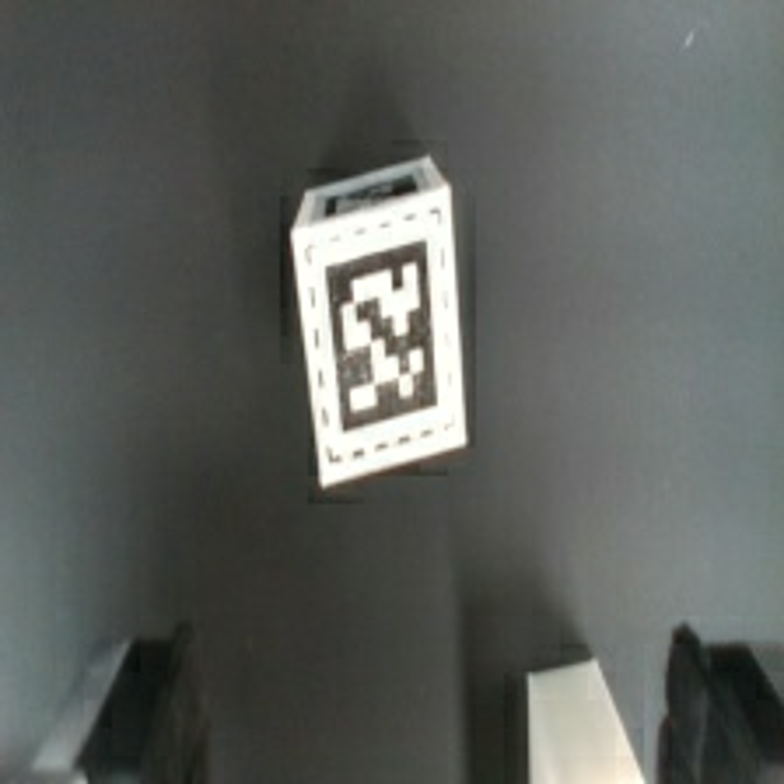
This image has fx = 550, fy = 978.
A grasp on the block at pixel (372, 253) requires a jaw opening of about 3.0 cm.
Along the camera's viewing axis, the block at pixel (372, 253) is 10.5 cm out.
